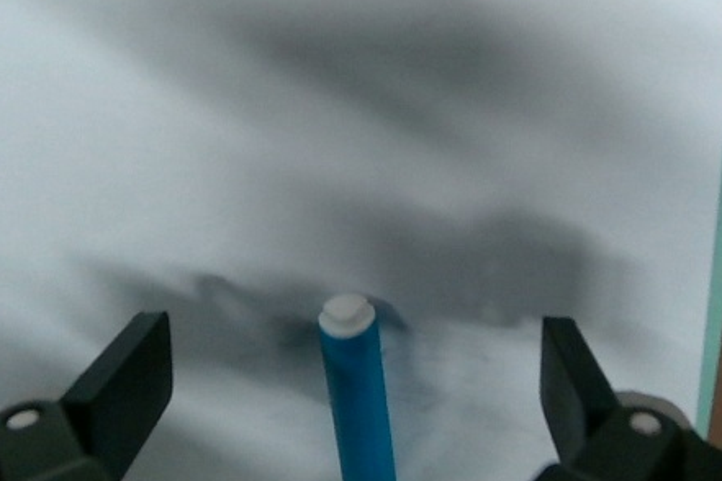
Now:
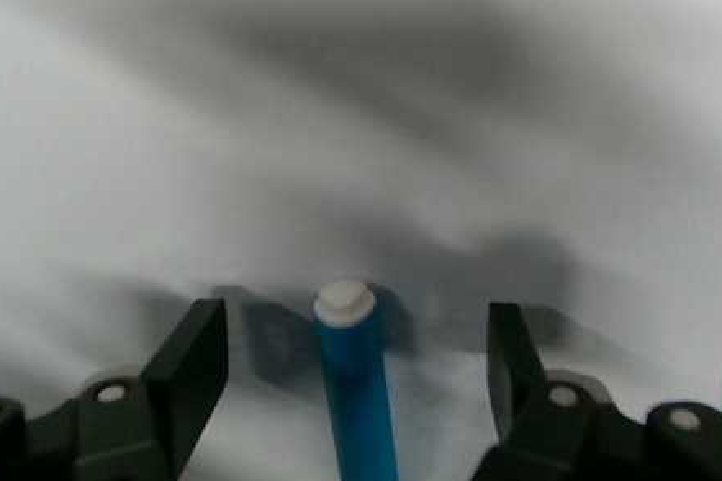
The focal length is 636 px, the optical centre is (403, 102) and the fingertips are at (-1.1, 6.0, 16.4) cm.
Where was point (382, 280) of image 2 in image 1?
[382, 270]
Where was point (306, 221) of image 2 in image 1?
[311, 213]
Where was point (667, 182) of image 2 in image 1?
[646, 172]
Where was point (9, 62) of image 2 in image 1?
[28, 61]
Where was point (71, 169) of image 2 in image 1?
[87, 162]
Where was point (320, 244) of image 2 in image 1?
[324, 232]
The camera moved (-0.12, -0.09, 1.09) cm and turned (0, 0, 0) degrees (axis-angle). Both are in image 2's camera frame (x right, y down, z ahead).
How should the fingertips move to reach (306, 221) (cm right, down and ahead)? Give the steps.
Match in image 1: (311, 213)
Lens distortion: small
Corrected for the turn = (311, 213) rotated by (0, 0, 0) degrees = (311, 213)
Shift in y = 213 − 221 = -8 px, too small to triangulate
Depth ≈ 15.8 cm
Right of the camera = (x − centre x) × depth / focal length = (306 − 403) × 15.8 / 636 = -2.4 cm
Down from the camera = (y − centre y) × depth / focal length = (221 − 102) × 15.8 / 636 = 3.0 cm
Offset = (right, down, depth) − fingertips = (-2.4, 3.0, 15.8) − (-1.1, 6.0, 16.4) = (-1.3, -3.0, -0.6) cm
Would closing now pinch that exact spot? no
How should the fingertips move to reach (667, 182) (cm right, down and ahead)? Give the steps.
Match in image 1: (646, 172)
Lens distortion: small
Corrected for the turn = (646, 172) rotated by (0, 0, 0) degrees = (646, 172)
Shift in x = 646 − 667 = -21 px
Pixels from centre = 646 − 403 = 243 px
Depth = (focal length × move right − pixels from centre × move ahead) / shift = (636 × (-0.12) − 243 × 1.09) / (-21) = (-76.32 − 264.87) / (-21) = -341.19 / (-21) = 16.2 cm
Right of the camera = (x − centre x) × depth / focal length = (667 − 403) × 16.2 / 636 = 6.7 cm
Down from the camera = (y − centre y) × depth / focal length = (182 − 102) × 16.2 / 636 = 2.0 cm
Offset = (right, down, depth) − fingertips = (6.7, 2.0, 16.2) − (-1.1, 6.0, 16.4) = (7.8, -4.0, -0.2) cm
Would closing now pinch that exact spot? no
